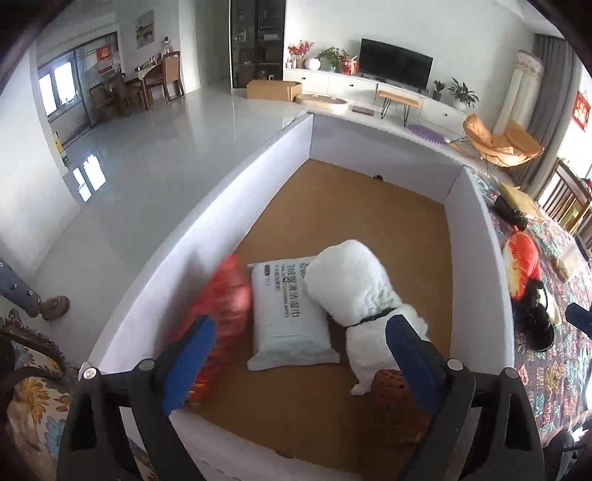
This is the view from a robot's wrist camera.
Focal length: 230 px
- depth at the white plush @ column 355, row 285: 185 mm
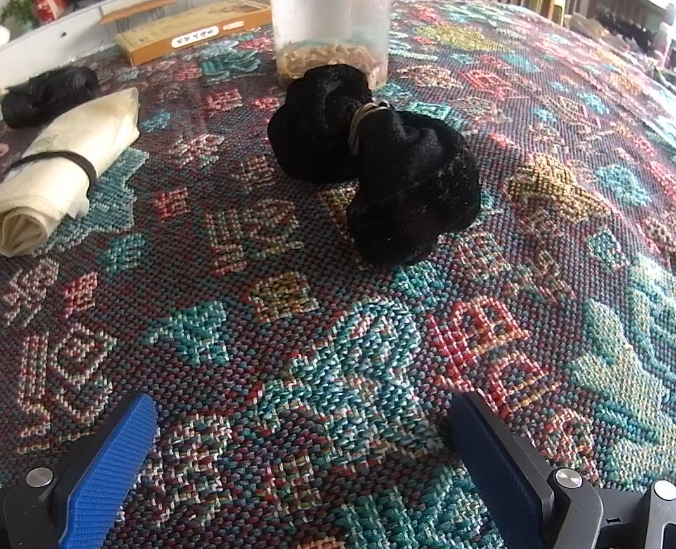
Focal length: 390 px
- depth at the woven tablecloth @ column 304, row 375: 123 mm
